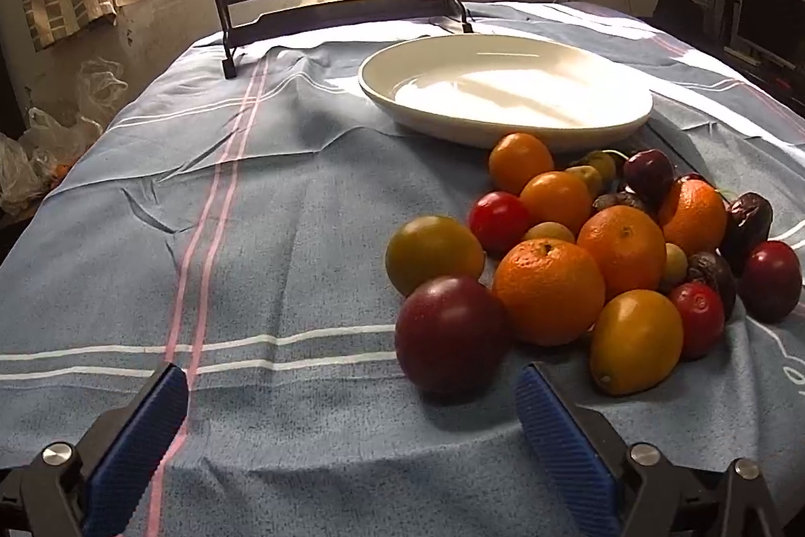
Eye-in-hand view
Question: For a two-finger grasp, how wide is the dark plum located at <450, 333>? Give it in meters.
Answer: 0.040 meters.

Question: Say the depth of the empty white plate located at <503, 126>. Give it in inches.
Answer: 8.9 inches.

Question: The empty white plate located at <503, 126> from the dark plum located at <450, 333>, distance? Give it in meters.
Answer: 0.153 meters.

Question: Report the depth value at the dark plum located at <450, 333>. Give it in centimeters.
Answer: 12.8 centimeters.

